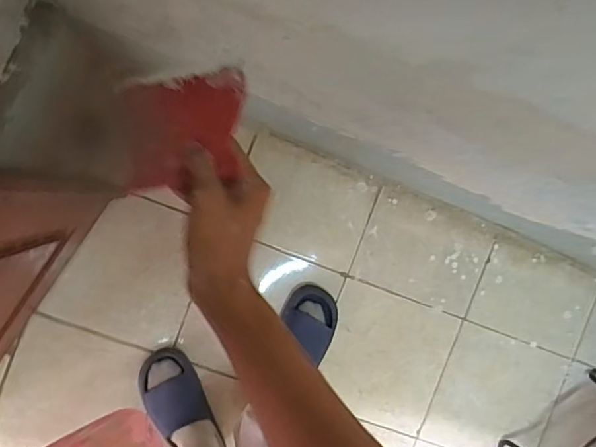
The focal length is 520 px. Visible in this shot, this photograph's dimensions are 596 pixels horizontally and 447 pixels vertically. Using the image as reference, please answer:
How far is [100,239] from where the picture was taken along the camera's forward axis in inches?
42.68

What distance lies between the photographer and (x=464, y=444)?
4.056 ft

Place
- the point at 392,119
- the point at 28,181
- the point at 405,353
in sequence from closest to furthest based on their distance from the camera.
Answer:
the point at 28,181 < the point at 392,119 < the point at 405,353

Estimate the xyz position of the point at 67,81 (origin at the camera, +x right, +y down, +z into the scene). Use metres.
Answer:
(-0.456, -0.281, 1.028)

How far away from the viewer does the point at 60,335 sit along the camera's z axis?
1085 millimetres

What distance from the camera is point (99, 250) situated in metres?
1.084

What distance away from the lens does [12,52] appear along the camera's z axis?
0.769 m

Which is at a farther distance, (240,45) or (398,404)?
(398,404)

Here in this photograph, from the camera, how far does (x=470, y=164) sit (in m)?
0.719

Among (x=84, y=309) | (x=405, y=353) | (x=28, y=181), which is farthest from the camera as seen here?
(x=405, y=353)

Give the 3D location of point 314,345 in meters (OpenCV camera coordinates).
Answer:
(0.035, 0.262, 1.117)

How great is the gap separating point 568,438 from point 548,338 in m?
0.271

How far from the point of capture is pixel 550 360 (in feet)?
4.130

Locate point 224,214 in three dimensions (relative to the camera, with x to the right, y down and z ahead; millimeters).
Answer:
(-55, -7, 388)

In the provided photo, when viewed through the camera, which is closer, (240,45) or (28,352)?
(240,45)

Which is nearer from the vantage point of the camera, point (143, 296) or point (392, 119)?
point (392, 119)

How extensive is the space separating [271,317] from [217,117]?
0.173 m

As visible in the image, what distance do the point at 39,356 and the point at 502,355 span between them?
1042 millimetres

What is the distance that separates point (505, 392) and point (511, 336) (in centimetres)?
13.9

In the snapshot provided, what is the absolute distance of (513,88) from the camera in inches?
17.00

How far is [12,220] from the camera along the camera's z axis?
590mm

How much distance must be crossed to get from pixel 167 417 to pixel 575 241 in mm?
960

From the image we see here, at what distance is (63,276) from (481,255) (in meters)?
0.932
